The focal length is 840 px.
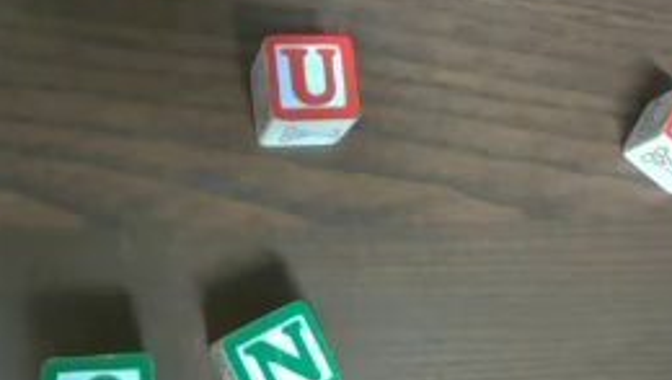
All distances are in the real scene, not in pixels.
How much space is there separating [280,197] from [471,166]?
0.250ft

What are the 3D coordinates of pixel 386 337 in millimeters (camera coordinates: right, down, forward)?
(19, 53, 301)

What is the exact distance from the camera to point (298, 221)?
303 mm

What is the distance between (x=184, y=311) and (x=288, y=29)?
111 millimetres

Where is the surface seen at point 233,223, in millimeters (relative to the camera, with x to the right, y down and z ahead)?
(-35, 12, 297)

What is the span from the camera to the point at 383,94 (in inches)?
12.68

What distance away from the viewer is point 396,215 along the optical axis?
31.2 cm

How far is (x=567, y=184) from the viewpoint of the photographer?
0.333m

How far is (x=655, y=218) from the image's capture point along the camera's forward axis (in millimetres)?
339

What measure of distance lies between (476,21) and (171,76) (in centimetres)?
12.4

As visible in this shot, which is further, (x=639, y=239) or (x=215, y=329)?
(x=639, y=239)

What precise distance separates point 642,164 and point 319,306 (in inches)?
5.80

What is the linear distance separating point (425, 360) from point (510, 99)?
11.0cm

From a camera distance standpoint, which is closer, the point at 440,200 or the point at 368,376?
the point at 368,376

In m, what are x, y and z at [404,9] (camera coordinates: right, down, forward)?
(0.028, -0.072, 0.333)

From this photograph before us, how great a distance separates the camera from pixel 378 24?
32.8cm

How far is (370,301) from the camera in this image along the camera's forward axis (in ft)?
0.992

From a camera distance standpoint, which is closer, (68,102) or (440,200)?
(68,102)

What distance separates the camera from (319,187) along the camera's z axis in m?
0.308

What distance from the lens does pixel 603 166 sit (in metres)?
0.339

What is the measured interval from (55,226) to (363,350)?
111 mm
